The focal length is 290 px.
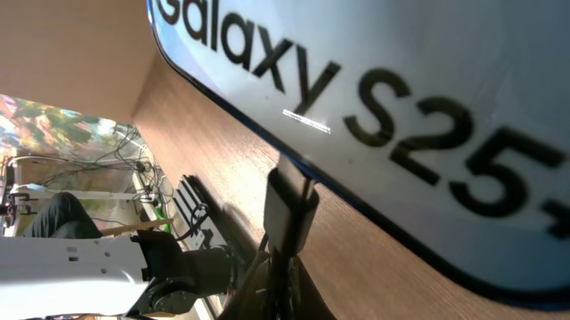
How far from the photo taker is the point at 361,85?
0.101 feet

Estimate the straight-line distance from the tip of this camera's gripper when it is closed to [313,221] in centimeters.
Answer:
27.4

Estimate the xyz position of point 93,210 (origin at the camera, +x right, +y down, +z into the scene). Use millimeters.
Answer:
(-1476, 394, 2233)

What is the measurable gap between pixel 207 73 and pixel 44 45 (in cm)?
75.9

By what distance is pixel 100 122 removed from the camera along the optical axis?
7.300 ft

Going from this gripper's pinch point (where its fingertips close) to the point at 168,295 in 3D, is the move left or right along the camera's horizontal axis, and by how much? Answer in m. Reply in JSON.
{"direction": "left", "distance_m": 0.124}

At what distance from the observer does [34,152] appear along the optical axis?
2.035 m

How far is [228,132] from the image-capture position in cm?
49.7

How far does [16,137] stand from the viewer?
1953mm

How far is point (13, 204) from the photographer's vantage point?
1.651 m

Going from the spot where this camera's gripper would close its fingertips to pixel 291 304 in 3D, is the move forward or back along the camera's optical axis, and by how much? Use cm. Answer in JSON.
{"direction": "back", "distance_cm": 3.4}

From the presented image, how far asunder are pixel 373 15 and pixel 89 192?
8.730ft

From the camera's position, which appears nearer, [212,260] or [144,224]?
[212,260]

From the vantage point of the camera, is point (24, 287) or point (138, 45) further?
point (138, 45)

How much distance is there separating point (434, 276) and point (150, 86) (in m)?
0.721

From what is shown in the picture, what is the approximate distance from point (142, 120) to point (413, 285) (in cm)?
69.3

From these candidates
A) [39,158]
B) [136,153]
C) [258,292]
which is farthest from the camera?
[136,153]

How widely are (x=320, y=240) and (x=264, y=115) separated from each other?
0.332 meters

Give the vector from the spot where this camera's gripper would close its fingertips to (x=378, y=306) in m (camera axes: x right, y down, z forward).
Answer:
(0.099, 0.118, 0.205)

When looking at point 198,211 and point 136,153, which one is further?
point 136,153

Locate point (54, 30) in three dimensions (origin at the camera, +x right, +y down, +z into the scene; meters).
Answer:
(-0.469, -0.266, 0.590)

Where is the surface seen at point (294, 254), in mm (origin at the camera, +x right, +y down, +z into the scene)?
(3, 28, 85)

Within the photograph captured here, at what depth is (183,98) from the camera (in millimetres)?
609

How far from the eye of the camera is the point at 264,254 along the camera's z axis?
3.50 inches

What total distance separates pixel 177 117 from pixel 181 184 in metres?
0.162

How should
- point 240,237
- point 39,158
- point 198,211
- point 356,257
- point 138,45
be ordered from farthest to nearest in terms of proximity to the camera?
point 39,158
point 138,45
point 198,211
point 240,237
point 356,257

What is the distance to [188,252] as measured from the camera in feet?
1.237
